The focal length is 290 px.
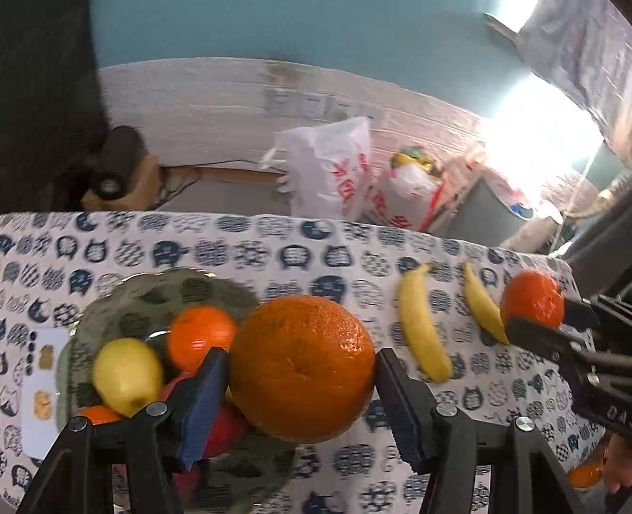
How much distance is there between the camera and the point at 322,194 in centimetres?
72.7

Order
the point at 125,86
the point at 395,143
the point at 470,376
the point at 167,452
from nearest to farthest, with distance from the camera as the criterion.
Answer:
the point at 167,452
the point at 470,376
the point at 125,86
the point at 395,143

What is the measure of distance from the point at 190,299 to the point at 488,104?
3.089 feet

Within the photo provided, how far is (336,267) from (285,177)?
0.518 m

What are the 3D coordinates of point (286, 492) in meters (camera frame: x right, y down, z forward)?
(-0.023, 0.210, 0.194)

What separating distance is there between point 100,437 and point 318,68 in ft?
2.621

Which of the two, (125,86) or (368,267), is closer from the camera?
(368,267)

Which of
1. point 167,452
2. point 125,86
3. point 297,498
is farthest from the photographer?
point 125,86

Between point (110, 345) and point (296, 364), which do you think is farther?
point (110, 345)

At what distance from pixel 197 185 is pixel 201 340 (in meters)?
0.769

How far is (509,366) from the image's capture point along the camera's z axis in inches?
13.09

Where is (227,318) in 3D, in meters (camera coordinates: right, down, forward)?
(-0.080, 0.055, 0.247)

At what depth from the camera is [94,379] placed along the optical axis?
0.181 meters

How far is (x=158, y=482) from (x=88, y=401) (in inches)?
10.93

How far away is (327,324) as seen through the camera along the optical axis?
0.360 feet

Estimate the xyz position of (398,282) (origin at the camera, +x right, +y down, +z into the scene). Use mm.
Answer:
(103, 31, 348)

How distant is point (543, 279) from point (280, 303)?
0.523 feet

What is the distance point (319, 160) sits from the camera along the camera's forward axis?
684mm

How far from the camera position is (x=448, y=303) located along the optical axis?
1.176 feet

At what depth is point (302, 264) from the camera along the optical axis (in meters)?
0.329

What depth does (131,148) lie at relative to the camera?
66.5cm

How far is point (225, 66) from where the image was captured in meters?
0.603
